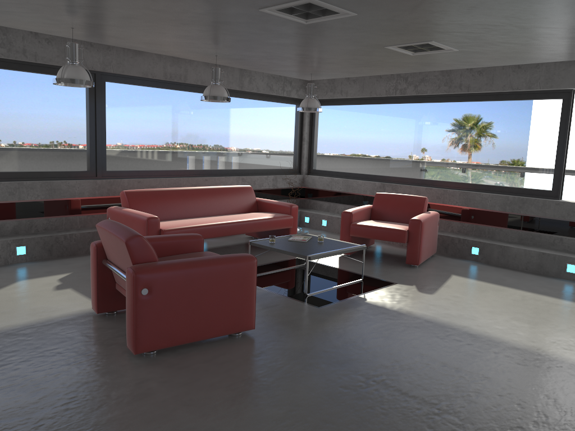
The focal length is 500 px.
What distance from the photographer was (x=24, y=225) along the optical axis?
20.9ft

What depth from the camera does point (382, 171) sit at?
29.3 feet

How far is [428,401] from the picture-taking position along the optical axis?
10.4 feet

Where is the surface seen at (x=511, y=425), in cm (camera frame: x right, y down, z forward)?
(132, 124, 294)

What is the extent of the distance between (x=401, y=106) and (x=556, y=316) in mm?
4690

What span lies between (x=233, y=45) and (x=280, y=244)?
2.30m

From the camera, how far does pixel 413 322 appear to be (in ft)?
15.0

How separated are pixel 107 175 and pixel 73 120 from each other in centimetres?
88

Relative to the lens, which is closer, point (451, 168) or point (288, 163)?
point (451, 168)

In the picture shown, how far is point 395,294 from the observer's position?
5431 millimetres

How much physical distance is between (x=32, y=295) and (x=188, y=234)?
1.66 metres

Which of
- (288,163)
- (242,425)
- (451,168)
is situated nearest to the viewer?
(242,425)

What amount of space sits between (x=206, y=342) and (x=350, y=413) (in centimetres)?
141

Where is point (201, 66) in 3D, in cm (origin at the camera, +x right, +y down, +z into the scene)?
(-138, -239, 797)

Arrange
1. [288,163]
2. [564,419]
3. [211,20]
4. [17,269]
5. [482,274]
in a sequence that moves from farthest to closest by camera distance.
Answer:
[288,163] → [482,274] → [17,269] → [211,20] → [564,419]

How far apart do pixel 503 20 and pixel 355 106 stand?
5.27 metres

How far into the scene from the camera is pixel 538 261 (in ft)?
21.8

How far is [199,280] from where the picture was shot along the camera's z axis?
3.77 m

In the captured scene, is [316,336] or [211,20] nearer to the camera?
[316,336]

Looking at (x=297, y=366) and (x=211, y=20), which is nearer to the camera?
(x=297, y=366)

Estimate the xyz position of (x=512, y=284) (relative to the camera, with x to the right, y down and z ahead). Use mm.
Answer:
(2739, 843, 6051)

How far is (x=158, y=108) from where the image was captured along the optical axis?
769cm

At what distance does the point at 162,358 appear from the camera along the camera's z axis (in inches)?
143
